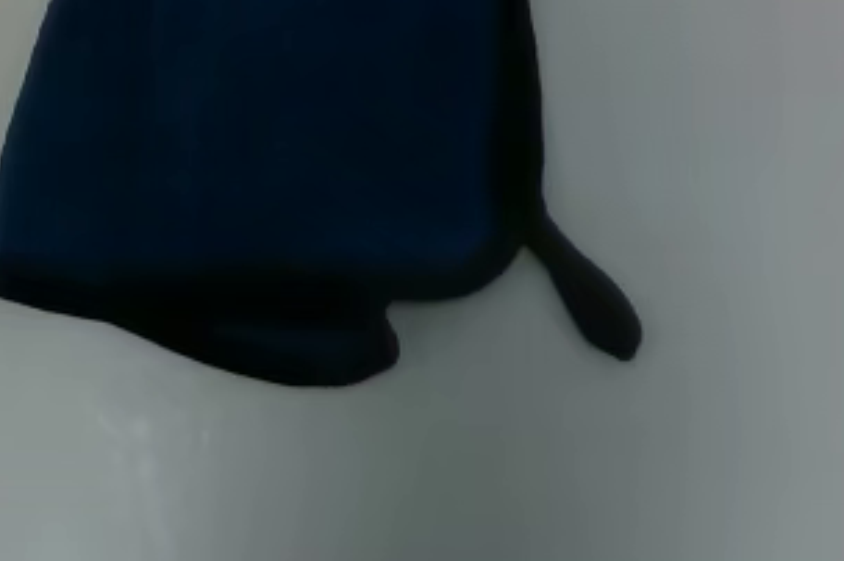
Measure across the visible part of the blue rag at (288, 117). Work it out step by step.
Physical span ≈ 13.5 cm
Edge pixels: (7, 145), (537, 93)
Span in the image = √((537 − 7)² + (145 − 93)²) = 533 px
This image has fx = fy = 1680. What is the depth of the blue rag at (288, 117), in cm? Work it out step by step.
Distance = focal length × physical span / span in the image = 1680 × 13.5 / 533 = 42.6 cm
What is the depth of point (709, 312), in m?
0.432
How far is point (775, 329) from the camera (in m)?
0.433
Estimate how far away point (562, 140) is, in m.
0.435
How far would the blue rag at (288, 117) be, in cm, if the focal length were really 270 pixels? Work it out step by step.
Distance = focal length × physical span / span in the image = 270 × 13.5 / 533 = 6.8 cm
